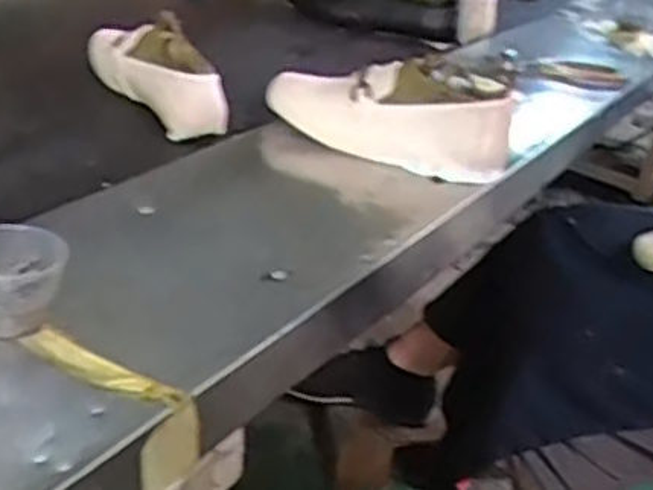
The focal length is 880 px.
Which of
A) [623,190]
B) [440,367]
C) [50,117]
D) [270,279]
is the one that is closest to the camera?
[270,279]

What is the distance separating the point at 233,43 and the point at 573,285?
0.721 m

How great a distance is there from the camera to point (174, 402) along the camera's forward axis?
50.1cm

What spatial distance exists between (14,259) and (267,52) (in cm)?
81.2

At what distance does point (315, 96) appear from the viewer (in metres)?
0.856

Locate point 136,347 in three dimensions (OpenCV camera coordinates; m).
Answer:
(-0.127, 0.069, 0.594)

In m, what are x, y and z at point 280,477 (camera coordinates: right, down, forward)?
(-0.078, 0.398, 1.513)

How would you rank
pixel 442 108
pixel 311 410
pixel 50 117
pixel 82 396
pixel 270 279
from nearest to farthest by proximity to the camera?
1. pixel 82 396
2. pixel 270 279
3. pixel 442 108
4. pixel 50 117
5. pixel 311 410

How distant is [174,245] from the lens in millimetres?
695

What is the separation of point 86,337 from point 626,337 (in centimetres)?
56.2

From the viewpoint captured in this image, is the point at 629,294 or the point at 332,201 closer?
the point at 332,201

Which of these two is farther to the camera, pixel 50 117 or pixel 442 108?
pixel 50 117

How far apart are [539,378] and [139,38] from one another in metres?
0.551

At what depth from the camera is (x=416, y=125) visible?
0.814m

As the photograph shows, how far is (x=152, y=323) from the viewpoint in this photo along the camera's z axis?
0.625m

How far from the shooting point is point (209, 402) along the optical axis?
778mm

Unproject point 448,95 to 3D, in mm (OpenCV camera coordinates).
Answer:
(115, -141, 825)

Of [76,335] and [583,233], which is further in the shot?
[583,233]

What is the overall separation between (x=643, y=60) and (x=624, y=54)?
0.029 m

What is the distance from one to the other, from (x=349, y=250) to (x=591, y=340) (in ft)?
1.110

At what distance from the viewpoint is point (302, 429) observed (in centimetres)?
147.3

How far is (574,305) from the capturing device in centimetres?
90.9

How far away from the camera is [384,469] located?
4.547ft
